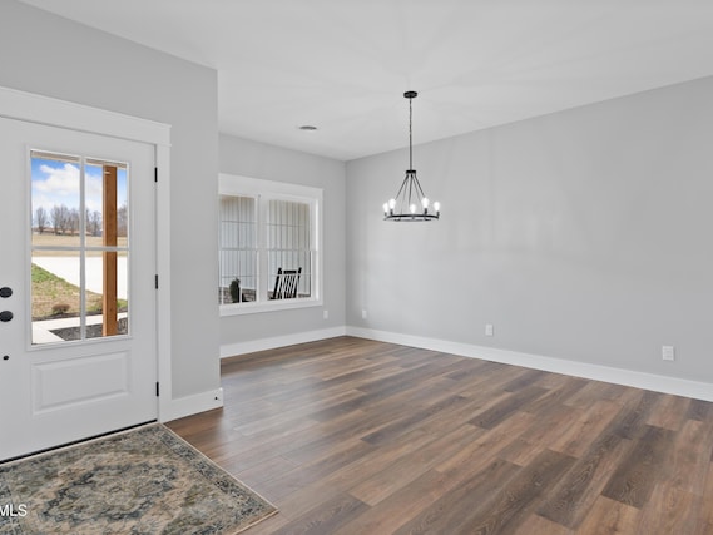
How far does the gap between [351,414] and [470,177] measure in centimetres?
348

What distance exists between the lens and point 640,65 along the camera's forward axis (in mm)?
3562

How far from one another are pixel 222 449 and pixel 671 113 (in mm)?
4872

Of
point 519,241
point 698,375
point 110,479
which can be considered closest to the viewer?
point 110,479

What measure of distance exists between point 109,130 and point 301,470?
274 centimetres

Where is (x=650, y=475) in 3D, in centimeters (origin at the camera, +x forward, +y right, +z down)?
(249, 177, 125)

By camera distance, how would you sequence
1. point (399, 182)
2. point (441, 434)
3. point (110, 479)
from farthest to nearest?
1. point (399, 182)
2. point (441, 434)
3. point (110, 479)

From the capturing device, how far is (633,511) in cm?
214

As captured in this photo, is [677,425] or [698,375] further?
[698,375]

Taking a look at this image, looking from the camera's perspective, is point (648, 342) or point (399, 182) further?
point (399, 182)

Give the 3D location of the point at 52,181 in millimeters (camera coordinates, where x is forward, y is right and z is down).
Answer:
(2891, -2076, -590)

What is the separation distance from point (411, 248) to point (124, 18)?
4.31 meters

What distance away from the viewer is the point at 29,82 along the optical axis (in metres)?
2.79

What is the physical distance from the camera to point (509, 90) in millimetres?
4108

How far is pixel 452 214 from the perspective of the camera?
18.7ft

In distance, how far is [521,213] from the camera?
5016 mm

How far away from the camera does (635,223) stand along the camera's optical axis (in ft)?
13.7

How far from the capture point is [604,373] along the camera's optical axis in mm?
4366

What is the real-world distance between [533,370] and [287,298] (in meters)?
3.54

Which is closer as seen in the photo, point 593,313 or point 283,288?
point 593,313

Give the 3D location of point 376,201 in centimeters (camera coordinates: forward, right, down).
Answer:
(661, 32, -105)

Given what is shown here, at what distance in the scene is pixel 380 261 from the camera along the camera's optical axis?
21.6 ft

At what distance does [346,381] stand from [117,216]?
2.62 meters
